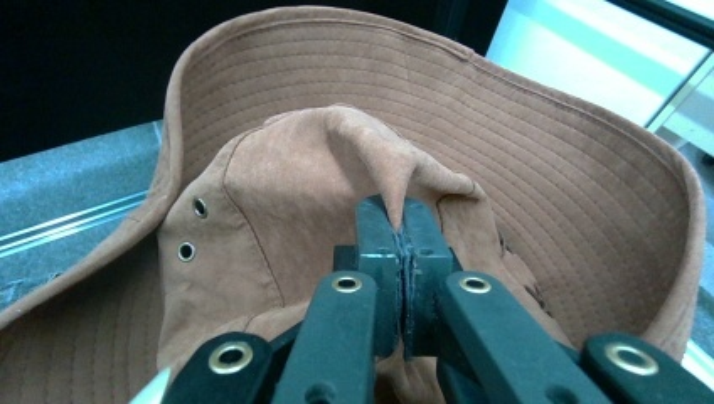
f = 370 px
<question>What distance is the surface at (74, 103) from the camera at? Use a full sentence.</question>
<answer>The distance between the lens and the surface at (74, 103) is 117.6 cm.</answer>
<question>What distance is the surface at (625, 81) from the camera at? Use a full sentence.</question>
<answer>The distance between the lens and the surface at (625, 81) is 122.6 cm.</answer>
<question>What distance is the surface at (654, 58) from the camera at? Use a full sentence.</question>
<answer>The distance between the lens and the surface at (654, 58) is 113.6 cm.</answer>
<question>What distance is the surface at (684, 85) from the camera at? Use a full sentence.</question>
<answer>The distance between the lens and the surface at (684, 85) is 111.5 cm.</answer>
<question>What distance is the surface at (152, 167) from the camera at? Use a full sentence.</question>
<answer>The distance between the lens and the surface at (152, 167) is 133.3 cm.</answer>
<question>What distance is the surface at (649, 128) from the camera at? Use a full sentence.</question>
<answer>The distance between the lens and the surface at (649, 128) is 123.5 cm.</answer>
